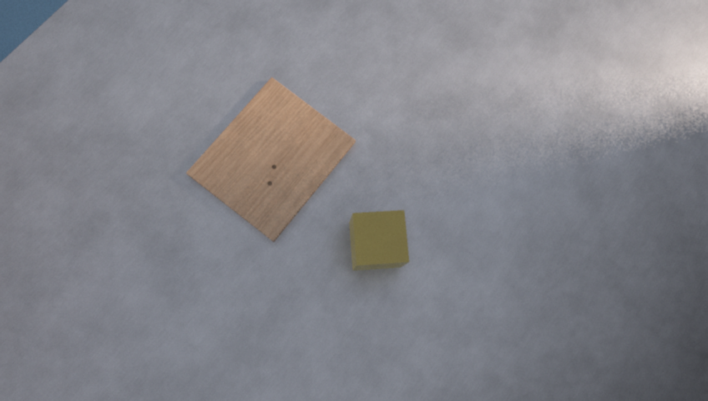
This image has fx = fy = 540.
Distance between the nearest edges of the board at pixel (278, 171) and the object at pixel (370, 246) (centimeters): 4.9 centimetres
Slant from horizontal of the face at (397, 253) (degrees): 0 degrees
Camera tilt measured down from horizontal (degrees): 76 degrees
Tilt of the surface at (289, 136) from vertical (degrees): 90 degrees
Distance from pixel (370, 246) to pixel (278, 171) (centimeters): 13.4 centimetres
